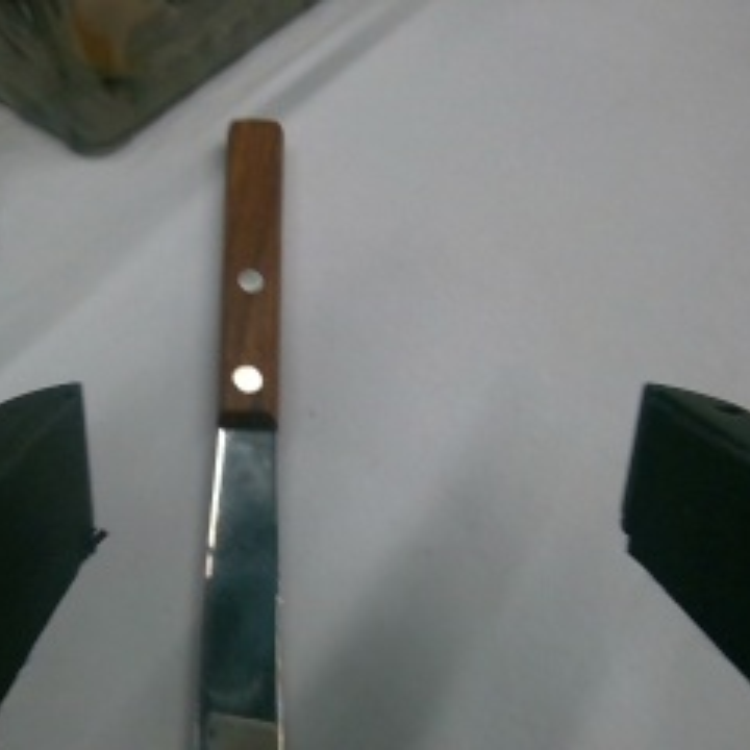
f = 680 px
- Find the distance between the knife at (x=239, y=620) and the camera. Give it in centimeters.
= 12.7
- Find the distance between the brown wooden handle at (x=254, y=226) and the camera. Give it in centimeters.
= 17.1
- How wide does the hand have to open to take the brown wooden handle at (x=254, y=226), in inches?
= 0.5
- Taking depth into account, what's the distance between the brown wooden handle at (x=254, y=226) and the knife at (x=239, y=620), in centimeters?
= 9.5
